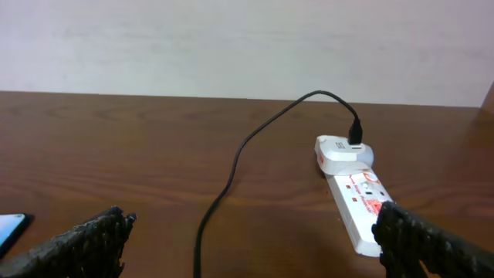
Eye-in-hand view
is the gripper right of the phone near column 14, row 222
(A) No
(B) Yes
(B) Yes
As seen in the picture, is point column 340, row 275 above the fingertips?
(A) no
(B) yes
(A) no
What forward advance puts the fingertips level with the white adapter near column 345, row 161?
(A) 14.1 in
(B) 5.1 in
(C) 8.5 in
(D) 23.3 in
(C) 8.5 in
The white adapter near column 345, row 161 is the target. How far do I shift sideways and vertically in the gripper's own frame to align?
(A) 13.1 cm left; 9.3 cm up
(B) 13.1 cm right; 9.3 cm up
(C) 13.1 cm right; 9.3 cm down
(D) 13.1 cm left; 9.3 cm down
(C) 13.1 cm right; 9.3 cm down
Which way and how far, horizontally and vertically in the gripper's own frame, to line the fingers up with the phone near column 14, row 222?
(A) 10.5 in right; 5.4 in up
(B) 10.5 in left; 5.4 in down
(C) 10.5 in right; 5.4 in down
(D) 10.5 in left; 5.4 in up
(B) 10.5 in left; 5.4 in down
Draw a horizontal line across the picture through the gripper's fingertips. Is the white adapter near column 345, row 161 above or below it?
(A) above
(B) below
(A) above
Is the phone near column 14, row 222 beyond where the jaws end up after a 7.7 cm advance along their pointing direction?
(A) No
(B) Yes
(B) Yes
